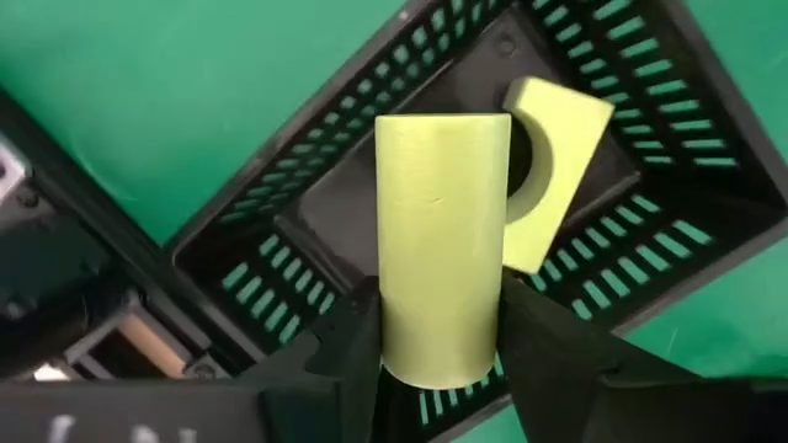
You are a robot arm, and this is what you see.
> What's the camera depth reading for the yellow block at (441, 153)?
7.8 cm
> how far is the yellow block at (441, 153) off the gripper line vertically in the hand cam
4.2 cm up
